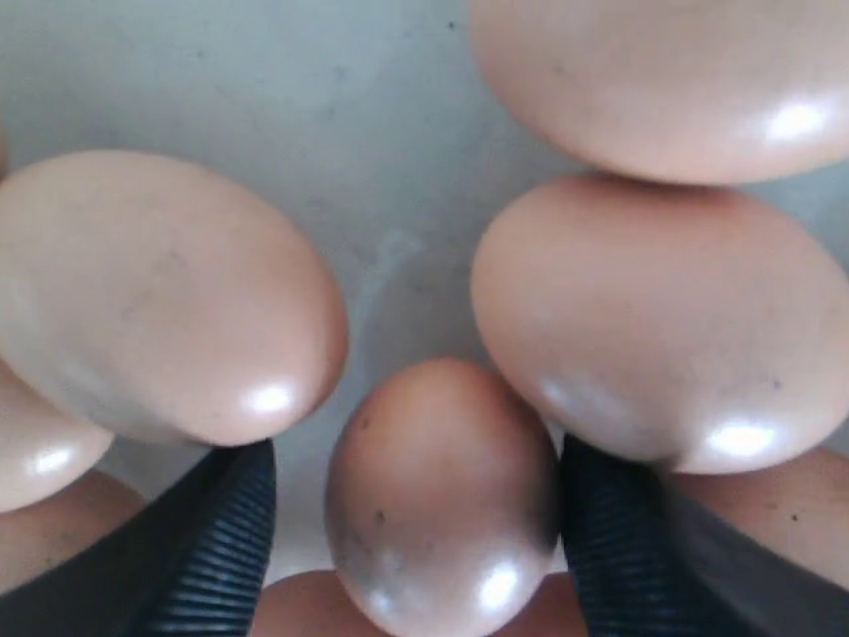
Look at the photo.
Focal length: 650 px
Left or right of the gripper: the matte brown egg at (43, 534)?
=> left
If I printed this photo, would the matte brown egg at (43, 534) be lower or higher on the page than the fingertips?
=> lower
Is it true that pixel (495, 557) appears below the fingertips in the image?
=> yes
